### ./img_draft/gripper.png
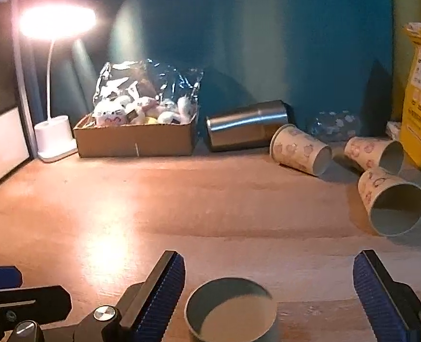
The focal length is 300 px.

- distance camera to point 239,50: 598 mm
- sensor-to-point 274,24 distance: 546 mm
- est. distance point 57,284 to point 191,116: 415 mm
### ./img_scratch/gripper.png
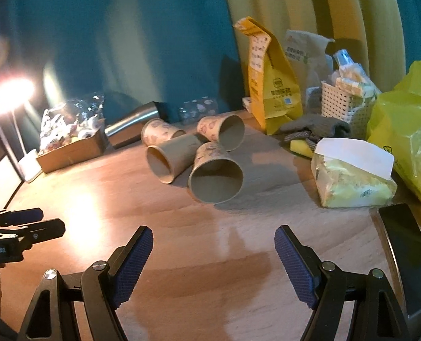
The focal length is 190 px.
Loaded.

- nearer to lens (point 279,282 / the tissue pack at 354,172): Point 279,282
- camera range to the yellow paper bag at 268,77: 334 mm
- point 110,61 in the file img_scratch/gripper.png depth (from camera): 424 mm
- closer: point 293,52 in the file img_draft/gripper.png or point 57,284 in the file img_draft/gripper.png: Point 57,284 in the file img_draft/gripper.png
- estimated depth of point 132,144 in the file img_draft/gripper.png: 575 mm
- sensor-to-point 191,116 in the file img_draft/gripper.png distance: 601 mm
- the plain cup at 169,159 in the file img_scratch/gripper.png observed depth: 289 mm
